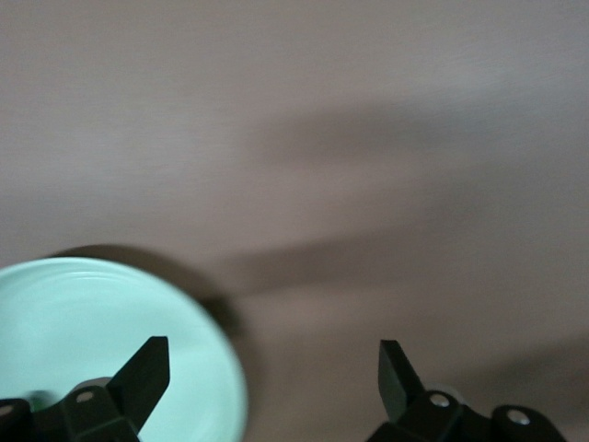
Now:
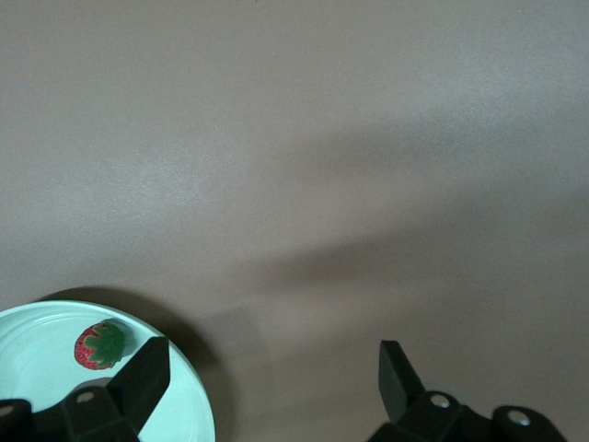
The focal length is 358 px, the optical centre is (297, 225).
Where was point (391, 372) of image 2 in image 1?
on the gripper
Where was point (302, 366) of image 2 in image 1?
[340, 342]
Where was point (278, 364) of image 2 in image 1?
[315, 339]
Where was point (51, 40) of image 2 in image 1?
out of view
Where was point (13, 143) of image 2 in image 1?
[33, 72]
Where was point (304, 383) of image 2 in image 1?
[340, 360]
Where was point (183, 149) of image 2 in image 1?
[232, 96]
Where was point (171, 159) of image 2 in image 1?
[218, 107]
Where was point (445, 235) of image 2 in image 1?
[505, 214]
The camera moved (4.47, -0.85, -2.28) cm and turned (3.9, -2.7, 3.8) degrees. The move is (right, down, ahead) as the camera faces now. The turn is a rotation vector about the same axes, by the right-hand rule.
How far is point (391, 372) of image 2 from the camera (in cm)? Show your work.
Match in image 1: it moves with the camera, so can't triangulate
Depth ≈ 12.9 cm
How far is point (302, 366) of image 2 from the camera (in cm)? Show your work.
Match in image 1: (340, 342)
Lens distortion: small
Corrected for the turn = (340, 342) rotated by (-3.9, 2.7, -3.8) degrees = (367, 367)
Disparity in x = 367 - 302 = 65 px
Pixels from centre = 367 - 297 = 70 px
Depth = (focal length × move right - pixels from centre × move ahead) / disparity = (358 × 4.47 - 70 × (-2.28)) / 65 = (1600.26 - (-159.6)) / 65 = 1759.86 / 65 = 27.1 cm
